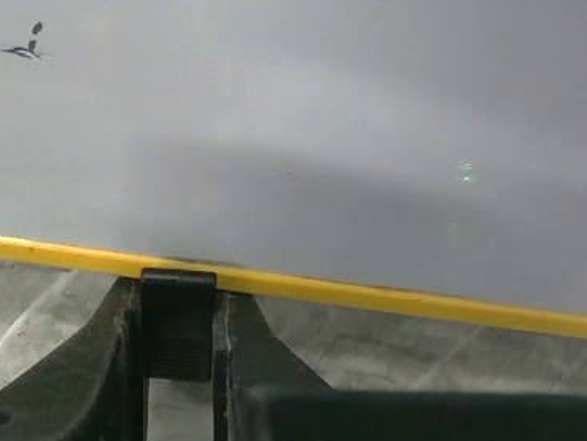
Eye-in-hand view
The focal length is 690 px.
Find the distance between the spot at pixel x=490, y=435 and the camera. roughly 3.5 cm
Who's closer to the camera, the spot at pixel x=42, y=7 or the spot at pixel x=353, y=282? the spot at pixel x=42, y=7
Which one's nearer, the spot at pixel x=247, y=285 or the spot at pixel x=463, y=105? the spot at pixel x=463, y=105
Estimate the camera's range to the spot at pixel x=458, y=147. roughly 11.0 cm
If I drew a straight line from the spot at pixel x=463, y=105 to the spot at pixel x=458, y=147, how long would it be? roughly 0.7 cm
What depth would a depth sensor at the camera report for the spot at pixel x=330, y=156? roughly 11.0 cm
